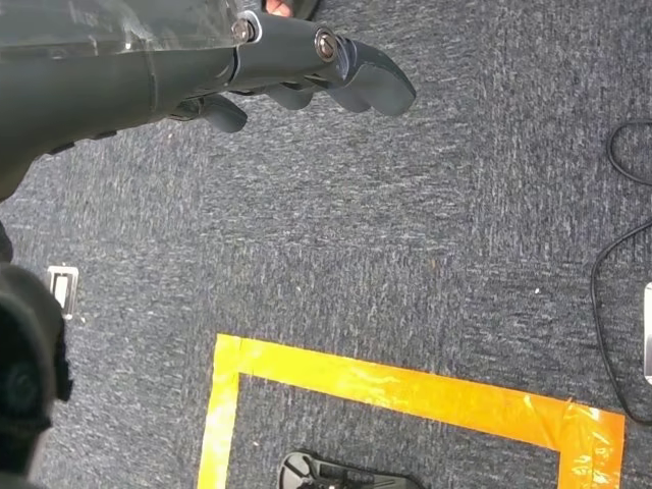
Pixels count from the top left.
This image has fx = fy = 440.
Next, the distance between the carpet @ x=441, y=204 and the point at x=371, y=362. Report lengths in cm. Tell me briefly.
I'd say 23.9 cm.

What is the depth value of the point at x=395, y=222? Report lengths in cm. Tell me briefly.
It's about 63.0 cm away.

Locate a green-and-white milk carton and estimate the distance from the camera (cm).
No green-and-white milk carton in view, so I can't say.

